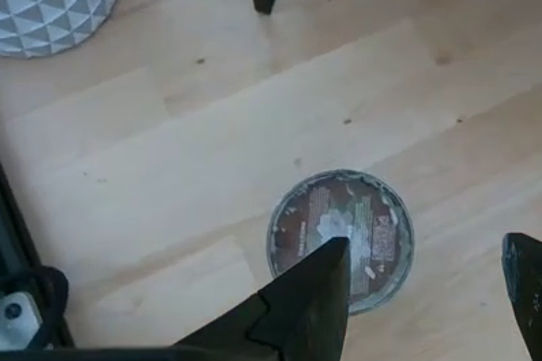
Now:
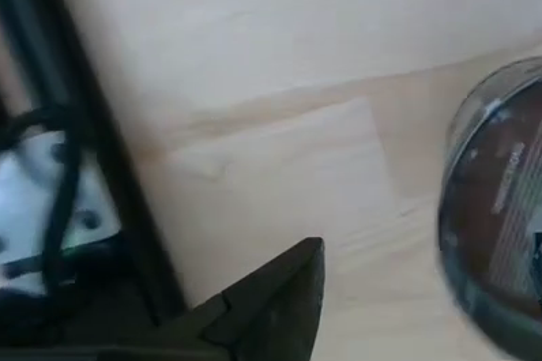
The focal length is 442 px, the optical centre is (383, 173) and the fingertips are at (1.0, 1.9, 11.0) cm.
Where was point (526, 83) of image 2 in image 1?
[298, 194]
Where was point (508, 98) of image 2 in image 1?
[289, 200]
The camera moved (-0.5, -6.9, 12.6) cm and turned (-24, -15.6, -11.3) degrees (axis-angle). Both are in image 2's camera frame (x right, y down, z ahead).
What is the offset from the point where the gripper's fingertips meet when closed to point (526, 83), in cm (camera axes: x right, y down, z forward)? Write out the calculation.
Match in image 1: (298, 194)
Lens distortion: small
Corrected for the turn = (298, 194) rotated by (24, 15.6, 11.3) degrees = (435, -4)
Parallax in x = 435 - 526 = -91 px
Pixels from centre = 435 - 383 = 52 px
Depth = (focal length · move right - pixels from centre · move ahead) / parallax = (442 · (-0.5) - 52 · 12.6) / (-91) = (-221 - 655.2) / (-91) = -876.2 / (-91) = 9.6 cm
Right of the camera = (x - centre x) · depth / focal length = (526 - 383) · 9.6 / 442 = 3.1 cm
Down from the camera = (y - centre y) · depth / focal length = (83 - 173) · 9.6 / 442 = -2.0 cm
From the fingertips = (right, down, depth) - fingertips = (3.1, -2.0, 9.6) - (1.0, 1.9, 11.0) = (2.1, -3.9, -1.4) cm
Between the fingers? no
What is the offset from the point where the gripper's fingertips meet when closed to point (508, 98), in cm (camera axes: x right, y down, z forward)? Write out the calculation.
Match in image 1: (289, 200)
Lens distortion: small
Corrected for the turn = (289, 200) rotated by (24, 15.6, 11.3) degrees = (425, 1)
Parallax in y = 1 - 98 = -97 px
Pixels from centre = 1 - 173 = -172 px
Depth = (focal length · move down - pixels from centre · move ahead) / parallax = (442 · (-6.9) - (-172) · 12.6) / (-97) = (-3049.8 - (-2167.2)) / (-97) = -882.6 / (-97) = 9.1 cm
Right of the camera = (x - centre x) · depth / focal length = (508 - 383) · 9.1 / 442 = 2.6 cm
Down from the camera = (y - centre y) · depth / focal length = (98 - 173) · 9.1 / 442 = -1.5 cm
From the fingertips = (right, down, depth) - fingertips = (2.6, -1.5, 9.1) - (1.0, 1.9, 11.0) = (1.6, -3.4, -1.9) cm
Between the fingers? no
